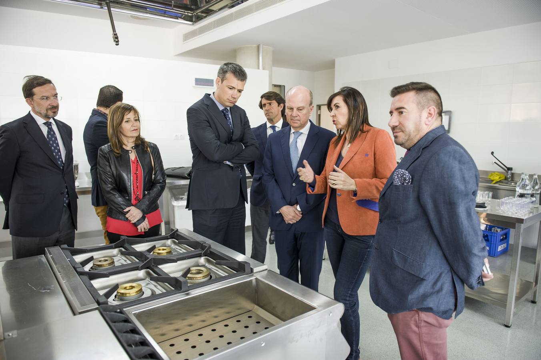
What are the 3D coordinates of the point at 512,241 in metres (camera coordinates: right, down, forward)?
(3.40, 0.86, 5.08)

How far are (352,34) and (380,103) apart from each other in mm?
1531

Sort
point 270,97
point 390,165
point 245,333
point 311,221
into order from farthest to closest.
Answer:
1. point 270,97
2. point 311,221
3. point 390,165
4. point 245,333

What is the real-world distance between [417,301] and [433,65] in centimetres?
516

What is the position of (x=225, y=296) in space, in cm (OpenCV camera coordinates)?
(-14, 36, 113)

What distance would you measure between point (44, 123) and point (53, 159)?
0.84 feet

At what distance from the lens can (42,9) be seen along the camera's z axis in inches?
215

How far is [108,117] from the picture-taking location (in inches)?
94.9

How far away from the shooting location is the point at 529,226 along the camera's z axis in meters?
4.88

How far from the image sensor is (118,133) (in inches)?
92.1

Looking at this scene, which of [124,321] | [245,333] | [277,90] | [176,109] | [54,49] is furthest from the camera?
[277,90]

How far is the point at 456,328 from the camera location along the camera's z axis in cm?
265

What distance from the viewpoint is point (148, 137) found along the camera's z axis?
504 centimetres

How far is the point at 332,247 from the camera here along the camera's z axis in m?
2.08

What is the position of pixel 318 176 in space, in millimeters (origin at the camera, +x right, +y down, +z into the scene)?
(279, -20, 2105)

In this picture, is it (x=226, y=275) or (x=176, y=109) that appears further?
(x=176, y=109)

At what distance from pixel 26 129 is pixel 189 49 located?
185 inches

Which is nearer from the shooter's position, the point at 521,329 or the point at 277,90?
the point at 521,329

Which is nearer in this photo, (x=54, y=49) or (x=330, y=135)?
(x=330, y=135)

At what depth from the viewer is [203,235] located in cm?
235

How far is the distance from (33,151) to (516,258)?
3.39 metres

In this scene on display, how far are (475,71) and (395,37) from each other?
1223 millimetres

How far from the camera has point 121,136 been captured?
92.8 inches
